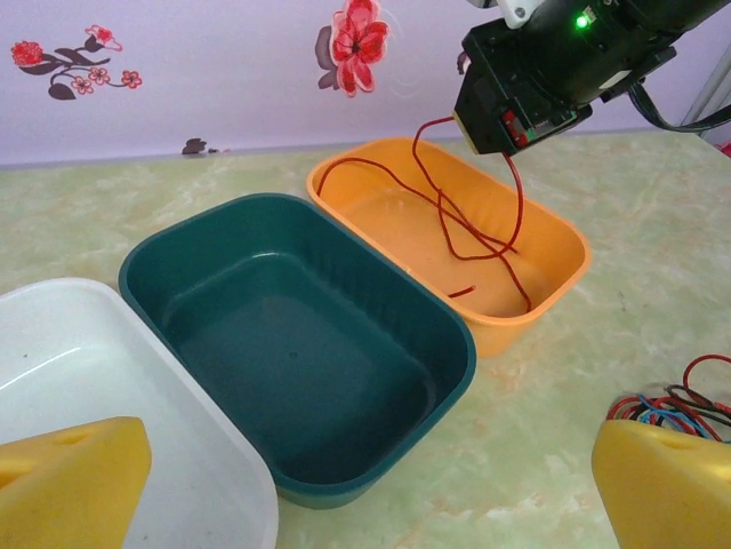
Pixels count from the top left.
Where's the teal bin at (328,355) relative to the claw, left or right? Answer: left
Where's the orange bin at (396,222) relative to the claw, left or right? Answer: right
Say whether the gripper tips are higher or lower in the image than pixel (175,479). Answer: higher
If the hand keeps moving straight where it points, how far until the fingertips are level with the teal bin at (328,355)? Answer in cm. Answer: roughly 20.8cm
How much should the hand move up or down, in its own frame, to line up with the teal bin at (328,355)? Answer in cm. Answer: 15.5cm down
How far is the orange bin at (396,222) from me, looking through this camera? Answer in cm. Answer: roughly 47.5cm
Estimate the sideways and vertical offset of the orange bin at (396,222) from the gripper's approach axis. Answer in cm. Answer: 2.5cm right, 11.1cm down
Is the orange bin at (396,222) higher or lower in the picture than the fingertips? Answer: higher
